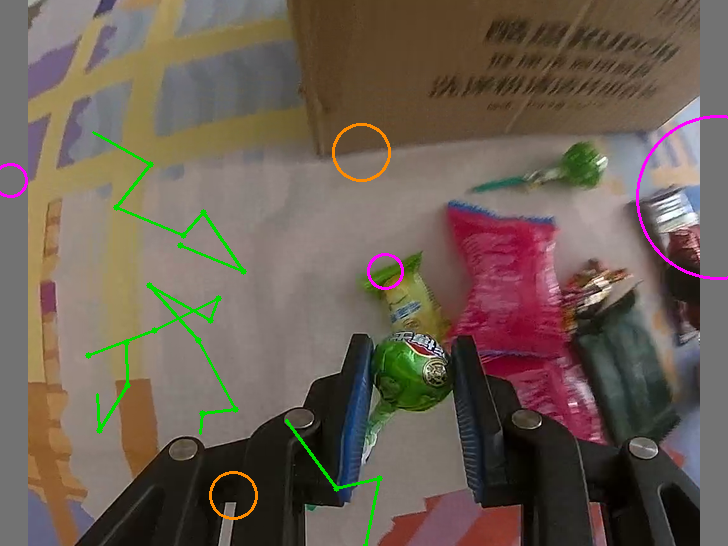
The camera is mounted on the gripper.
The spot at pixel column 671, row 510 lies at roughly 4cm from the camera.
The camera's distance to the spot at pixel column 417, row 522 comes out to 16cm.
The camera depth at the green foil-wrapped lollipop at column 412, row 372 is 11cm.
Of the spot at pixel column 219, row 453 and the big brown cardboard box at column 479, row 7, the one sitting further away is the big brown cardboard box at column 479, row 7.
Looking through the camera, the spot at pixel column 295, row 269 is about 18cm away.
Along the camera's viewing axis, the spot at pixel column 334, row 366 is 17cm out.
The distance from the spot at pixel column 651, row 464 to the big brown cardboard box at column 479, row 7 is 14cm.
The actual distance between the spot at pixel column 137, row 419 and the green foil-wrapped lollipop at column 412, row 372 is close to 15cm.
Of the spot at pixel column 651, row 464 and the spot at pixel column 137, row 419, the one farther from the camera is the spot at pixel column 137, row 419.
